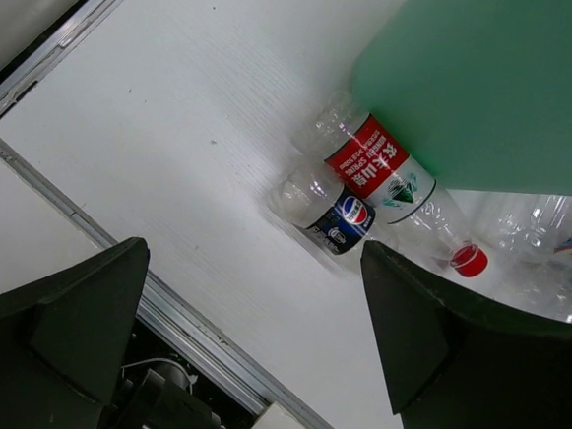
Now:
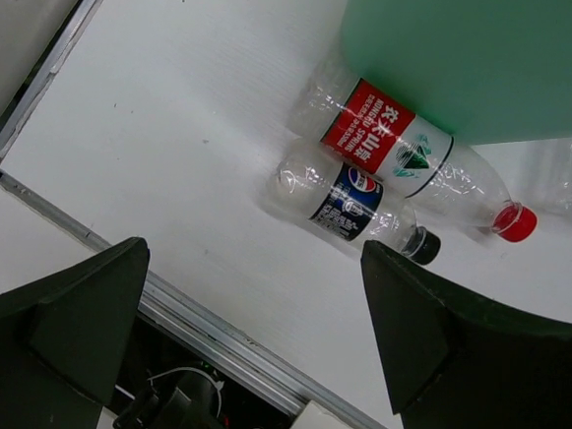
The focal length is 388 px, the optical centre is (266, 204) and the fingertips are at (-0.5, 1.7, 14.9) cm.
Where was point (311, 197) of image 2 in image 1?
[311, 210]
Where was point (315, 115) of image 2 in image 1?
[323, 138]
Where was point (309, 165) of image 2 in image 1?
[314, 181]
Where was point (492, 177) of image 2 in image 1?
[461, 220]
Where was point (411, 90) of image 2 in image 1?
[409, 132]
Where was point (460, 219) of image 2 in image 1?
[428, 251]
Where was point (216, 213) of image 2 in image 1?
[212, 211]
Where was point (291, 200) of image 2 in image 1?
[291, 210]
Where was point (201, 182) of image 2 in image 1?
[203, 180]
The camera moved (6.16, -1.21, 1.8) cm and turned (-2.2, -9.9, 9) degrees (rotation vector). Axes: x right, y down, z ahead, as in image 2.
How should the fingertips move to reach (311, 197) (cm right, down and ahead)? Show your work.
Same point in image 1: (311, 210)
Lens distortion: small
Without the rotation = (311, 210) rotated by (2.2, 9.9, -9) degrees = (380, 182)
Disparity in x = 380 − 311 = 69 px
Pixels from centre = 380 − 266 = 114 px
Depth = (focal length × move right − pixels from centre × move ahead) / disparity = (388 × 6.16 − 114 × 1.8) / 69 = (2390.08 − 205.2) / 69 = 2184.88 / 69 = 31.7 cm
Right of the camera = (x − centre x) × depth / focal length = (311 − 266) × 31.7 / 388 = 3.7 cm
Down from the camera = (y − centre y) × depth / focal length = (197 − 204) × 31.7 / 388 = -0.6 cm
Offset = (right, down, depth) − fingertips = (3.7, -0.6, 31.7) − (-0.5, 1.7, 14.9) = (4.2, -2.3, 16.8) cm
Is that point where the fingertips would close? no
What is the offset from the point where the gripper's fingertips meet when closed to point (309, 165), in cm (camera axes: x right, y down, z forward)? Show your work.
Same point in image 1: (314, 181)
Lens distortion: small
Without the rotation = (314, 181) rotated by (2.2, 9.9, -9) degrees = (379, 152)
Disparity in x = 379 − 309 = 70 px
Pixels from centre = 379 − 266 = 113 px
Depth = (focal length × move right − pixels from centre × move ahead) / disparity = (388 × 6.16 − 113 × 1.8) / 70 = (2390.08 − 203.4) / 70 = 2186.68 / 70 = 31.2 cm
Right of the camera = (x − centre x) × depth / focal length = (309 − 266) × 31.2 / 388 = 3.5 cm
Down from the camera = (y − centre y) × depth / focal length = (165 − 204) × 31.2 / 388 = -3.1 cm
Offset = (right, down, depth) − fingertips = (3.5, -3.1, 31.2) − (-0.5, 1.7, 14.9) = (4.0, -4.8, 16.3) cm
Is that point where the fingertips would close? no
